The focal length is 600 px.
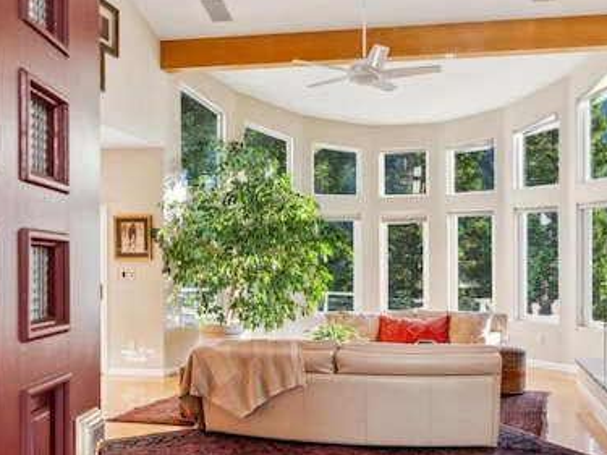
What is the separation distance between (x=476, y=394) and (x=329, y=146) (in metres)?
6.21

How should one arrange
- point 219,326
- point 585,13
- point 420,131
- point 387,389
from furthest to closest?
1. point 420,131
2. point 219,326
3. point 585,13
4. point 387,389

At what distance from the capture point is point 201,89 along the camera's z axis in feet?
25.8

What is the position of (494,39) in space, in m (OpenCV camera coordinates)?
(1.96, -1.92, 6.04)

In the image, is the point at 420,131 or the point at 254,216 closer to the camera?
the point at 254,216

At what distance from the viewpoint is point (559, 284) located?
7281 millimetres

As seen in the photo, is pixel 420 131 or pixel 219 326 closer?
pixel 219 326

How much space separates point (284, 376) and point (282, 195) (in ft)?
10.6

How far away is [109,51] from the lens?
6.09 meters

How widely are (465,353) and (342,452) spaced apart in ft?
3.54

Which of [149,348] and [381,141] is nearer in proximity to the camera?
[149,348]

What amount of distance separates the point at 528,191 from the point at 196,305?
14.8 ft

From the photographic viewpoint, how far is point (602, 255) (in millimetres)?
6653

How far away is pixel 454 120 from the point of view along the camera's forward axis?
29.6 ft

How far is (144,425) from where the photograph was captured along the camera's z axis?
499cm

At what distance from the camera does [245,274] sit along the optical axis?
22.2ft

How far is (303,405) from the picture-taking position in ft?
13.7

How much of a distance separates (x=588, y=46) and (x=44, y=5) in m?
6.20

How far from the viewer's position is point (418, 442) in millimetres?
3958

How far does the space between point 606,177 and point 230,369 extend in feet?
15.8

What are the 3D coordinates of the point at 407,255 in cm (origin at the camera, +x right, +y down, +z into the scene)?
(164, 44, 932)

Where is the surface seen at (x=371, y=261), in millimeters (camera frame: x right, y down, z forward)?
(1091, 543, 9438)

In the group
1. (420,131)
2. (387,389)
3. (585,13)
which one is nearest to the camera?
(387,389)
